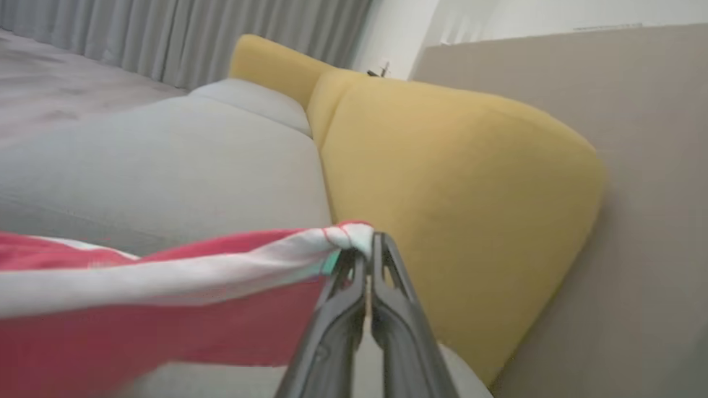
Pixel column 700, row 37 is how far from the camera?
I'd say 509 mm.
Tell which is farther away: pixel column 361, row 194 or pixel column 383, row 55.
Pixel column 383, row 55, by depth.
How far away does pixel column 563, row 309 sit from the point where this was shot?
About 577 mm from the camera.
